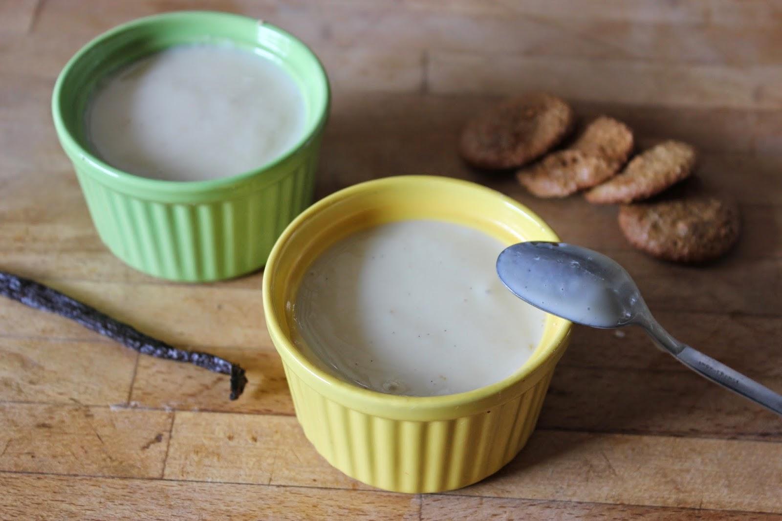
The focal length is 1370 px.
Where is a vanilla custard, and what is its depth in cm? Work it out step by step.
Pixel: (415, 310)
Endpoints: (295, 300), (542, 324)
Span in pixels = √((542 − 295)² + (324 − 300)²) = 248 px
True span ≈ 7.4 cm
Distance from the camera = focal length × true span / span in pixels = 1370 × 7.4 / 248 = 40.9 cm
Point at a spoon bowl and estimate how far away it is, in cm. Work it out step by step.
Pixel: (572, 283)
Endpoints: (498, 256), (647, 310)
Span in pixels = √((647 − 498)² + (310 − 256)²) = 158 px
True span ≈ 4.6 cm
Distance from the camera = focal length × true span / span in pixels = 1370 × 4.6 / 158 = 39.9 cm
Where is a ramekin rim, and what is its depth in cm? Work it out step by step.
Pixel: (393, 398)
Endpoints: (264, 274), (543, 365)
Span in pixels = √((543 − 264)² + (365 − 274)²) = 293 px
True span ≈ 8.1 cm
Distance from the camera = focal length × true span / span in pixels = 1370 × 8.1 / 293 = 37.9 cm
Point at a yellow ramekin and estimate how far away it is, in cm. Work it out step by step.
Pixel: (406, 420)
Endpoints: (373, 181), (436, 490)
Span in pixels = √((436 − 373)² + (490 − 181)²) = 315 px
True span ≈ 9.1 cm
Distance from the camera = focal length × true span / span in pixels = 1370 × 9.1 / 315 = 39.6 cm
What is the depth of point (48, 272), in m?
0.463
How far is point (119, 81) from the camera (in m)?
0.474
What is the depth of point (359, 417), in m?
0.379
